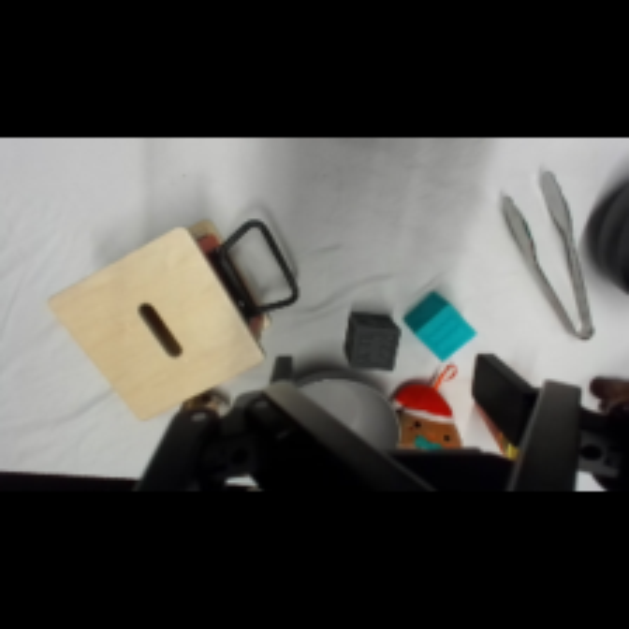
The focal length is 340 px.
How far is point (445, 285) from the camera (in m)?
0.454
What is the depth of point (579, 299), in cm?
46.8
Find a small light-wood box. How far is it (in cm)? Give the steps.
Location: (119, 315)
Edges: (120, 263), (193, 395)
Apparent size = sqrt((193 - 120)^2 + (395 - 263)^2) = 151 px
Actual size ≈ 15.1 cm
Distance from the camera = focal length * actual size / apparent size = 340 * 15.1 / 151 = 34.0 cm
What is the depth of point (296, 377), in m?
0.487
